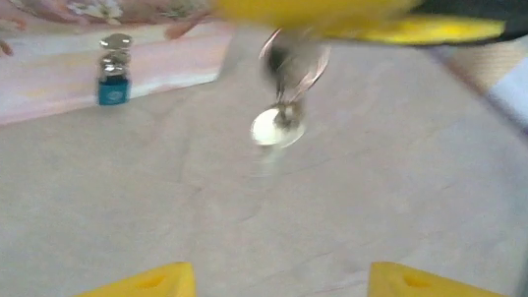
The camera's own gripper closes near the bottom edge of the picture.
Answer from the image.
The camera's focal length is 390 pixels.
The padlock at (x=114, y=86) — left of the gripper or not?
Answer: Yes.
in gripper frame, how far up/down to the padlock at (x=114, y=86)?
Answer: 0.026 m down.
